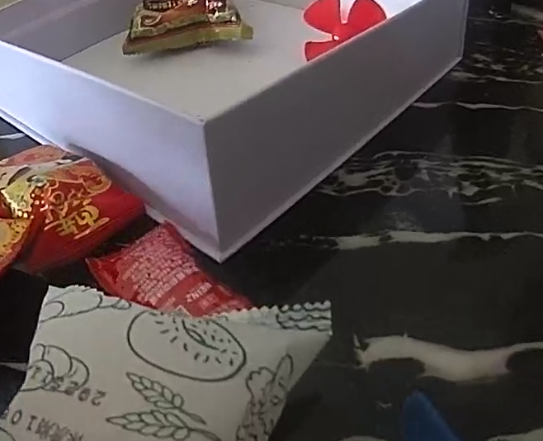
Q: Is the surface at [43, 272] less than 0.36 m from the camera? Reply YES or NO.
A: YES
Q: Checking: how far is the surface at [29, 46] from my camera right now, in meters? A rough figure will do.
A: 0.30 m
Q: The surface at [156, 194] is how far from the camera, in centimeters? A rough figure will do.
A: 19 cm
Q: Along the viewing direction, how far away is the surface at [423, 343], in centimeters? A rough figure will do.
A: 16 cm
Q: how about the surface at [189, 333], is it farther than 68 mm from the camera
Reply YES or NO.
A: YES
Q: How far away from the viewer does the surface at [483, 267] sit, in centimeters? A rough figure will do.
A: 18 cm
